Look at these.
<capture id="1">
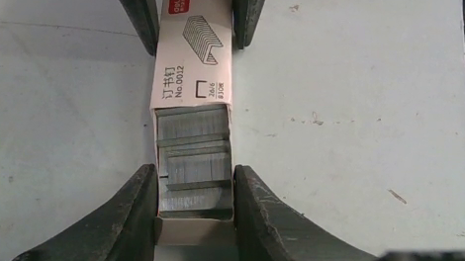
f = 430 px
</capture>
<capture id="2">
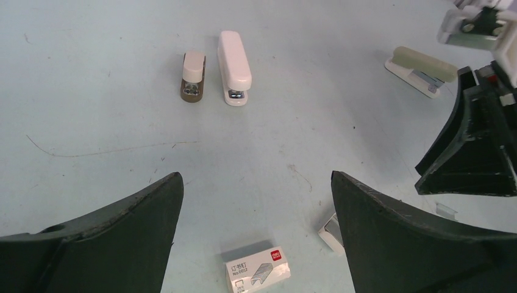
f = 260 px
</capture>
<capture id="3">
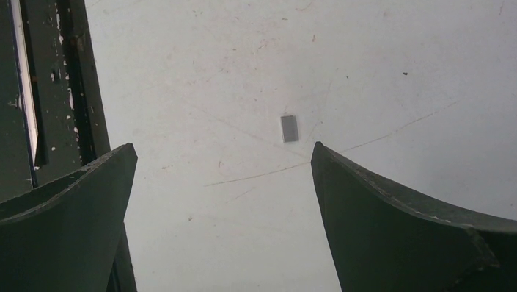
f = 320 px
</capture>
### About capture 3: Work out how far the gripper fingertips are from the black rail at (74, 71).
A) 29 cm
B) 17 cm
A

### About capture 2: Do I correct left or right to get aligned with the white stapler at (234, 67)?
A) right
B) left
B

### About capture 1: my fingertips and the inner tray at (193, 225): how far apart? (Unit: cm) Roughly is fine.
2 cm

